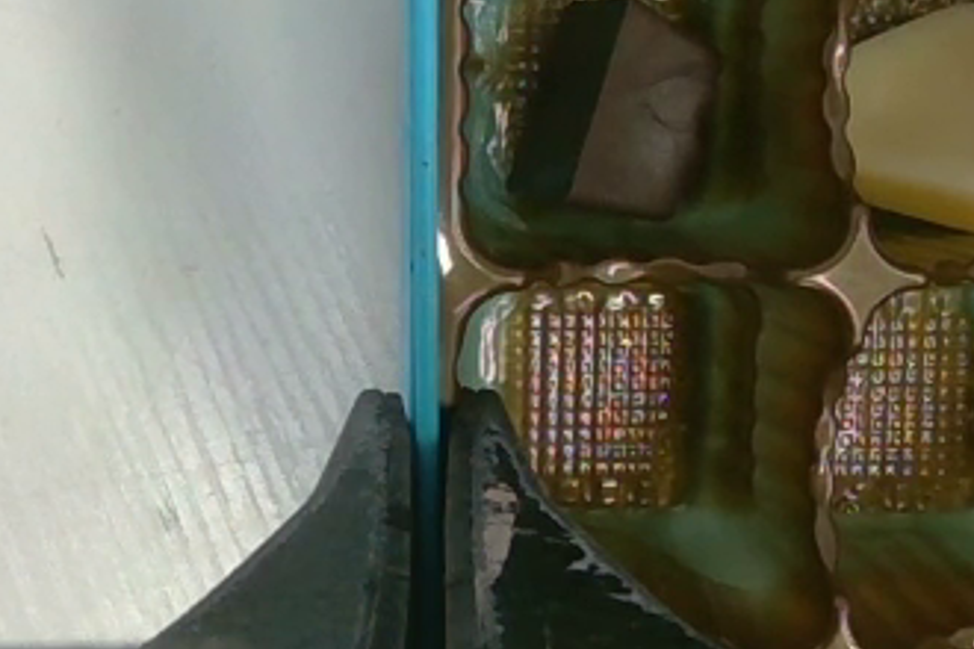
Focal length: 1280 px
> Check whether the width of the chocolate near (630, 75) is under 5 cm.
Yes.
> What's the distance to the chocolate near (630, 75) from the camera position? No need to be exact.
18 cm.
